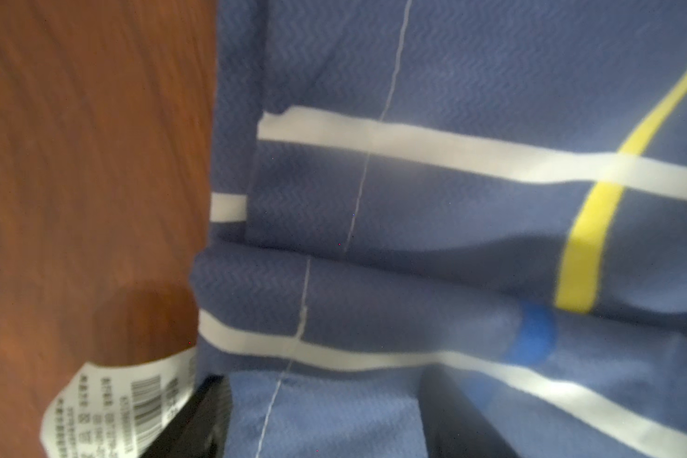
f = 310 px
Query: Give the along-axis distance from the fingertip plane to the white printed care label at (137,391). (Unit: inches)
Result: 0.3 in
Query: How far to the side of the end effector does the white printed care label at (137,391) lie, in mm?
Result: Left 69 mm
